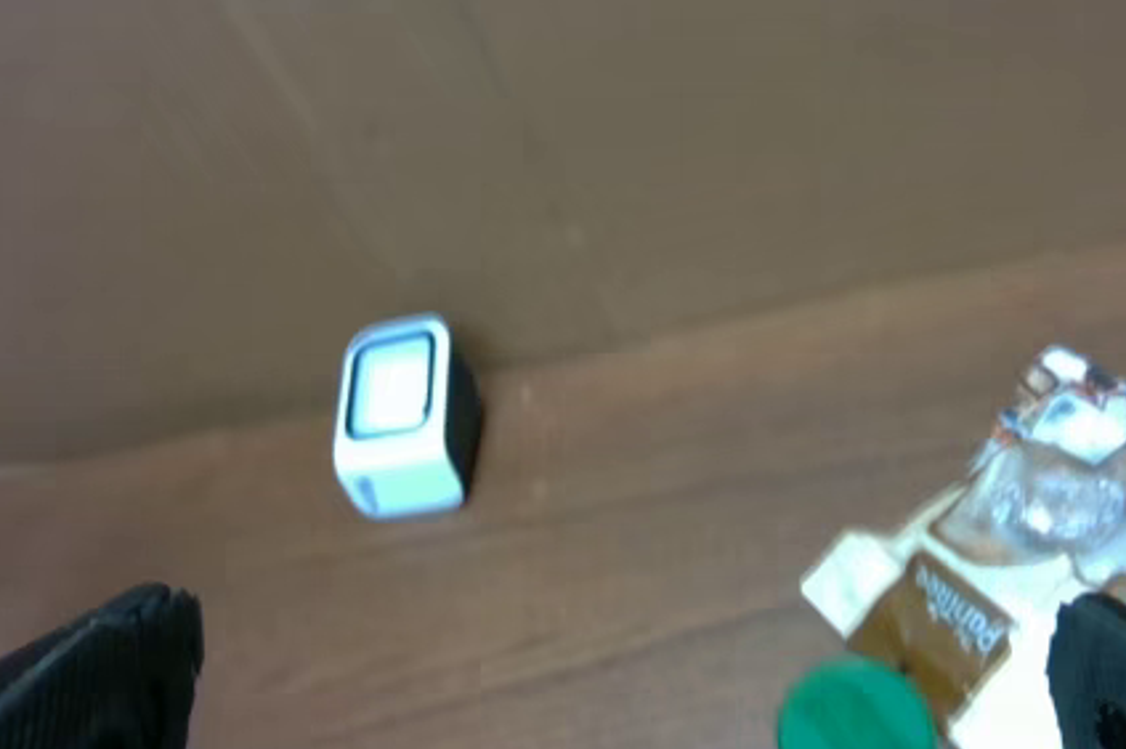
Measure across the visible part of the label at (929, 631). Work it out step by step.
True span ≈ 6.3 cm
Edges: (885, 594), (985, 678)
Span in pixels = sqrt((985 - 885)^2 + (678 - 594)^2) = 131 px
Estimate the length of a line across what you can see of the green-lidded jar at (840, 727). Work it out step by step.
True span ≈ 6.3 cm
Edges: (779, 727), (933, 727)
Span in pixels = 933 - 779 = 154 px
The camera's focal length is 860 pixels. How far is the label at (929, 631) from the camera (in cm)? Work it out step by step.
Depth = focal length * true span / span in pixels = 860 * 6.3 / 131 = 41.4 cm
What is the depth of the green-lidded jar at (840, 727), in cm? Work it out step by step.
Depth = focal length * true span / span in pixels = 860 * 6.3 / 154 = 35.2 cm
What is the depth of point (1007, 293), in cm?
62.5
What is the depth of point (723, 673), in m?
0.482
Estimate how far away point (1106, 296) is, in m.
0.594
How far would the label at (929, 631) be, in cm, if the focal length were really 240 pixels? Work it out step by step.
Depth = focal length * true span / span in pixels = 240 * 6.3 / 131 = 11.5 cm
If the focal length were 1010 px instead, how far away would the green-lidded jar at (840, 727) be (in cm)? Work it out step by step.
Depth = focal length * true span / span in pixels = 1010 * 6.3 / 154 = 41.3 cm
